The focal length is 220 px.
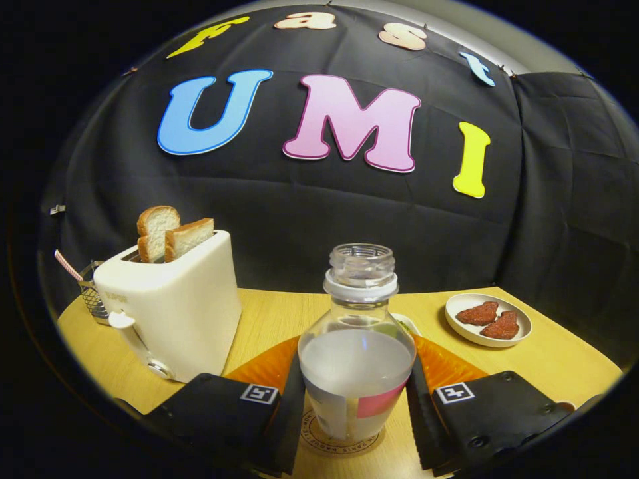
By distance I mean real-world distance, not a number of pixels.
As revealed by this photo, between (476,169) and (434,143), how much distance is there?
19.7 cm

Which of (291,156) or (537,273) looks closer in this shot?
(291,156)

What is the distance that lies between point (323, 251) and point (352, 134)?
0.343 meters

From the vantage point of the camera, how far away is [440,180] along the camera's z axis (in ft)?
1.780

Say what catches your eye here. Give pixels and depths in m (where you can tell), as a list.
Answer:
- small white oval plate (460,305): 0.366 m
- round light coaster (334,445)
- pale wooden table (554,359)
- wire basket (90,293)
- orange mat (444,364): 0.079 m
- white two-slot toaster (171,316)

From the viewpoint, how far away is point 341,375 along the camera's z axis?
0.079 m

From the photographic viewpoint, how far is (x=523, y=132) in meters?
0.548

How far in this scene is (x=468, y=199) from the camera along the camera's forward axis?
0.574 meters

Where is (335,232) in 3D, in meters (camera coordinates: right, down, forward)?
(0.039, -0.020, 0.531)

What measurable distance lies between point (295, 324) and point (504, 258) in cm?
89.4

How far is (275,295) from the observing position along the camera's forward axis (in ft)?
1.459

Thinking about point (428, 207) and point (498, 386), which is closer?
point (498, 386)

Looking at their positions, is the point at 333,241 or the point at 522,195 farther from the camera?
the point at 522,195

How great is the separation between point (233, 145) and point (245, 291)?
0.386 meters

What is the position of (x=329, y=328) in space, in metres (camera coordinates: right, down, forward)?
(0.004, 0.049, 0.098)

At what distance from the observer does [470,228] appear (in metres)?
0.599

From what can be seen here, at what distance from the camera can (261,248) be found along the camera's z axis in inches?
20.24

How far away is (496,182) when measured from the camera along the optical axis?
0.581 metres
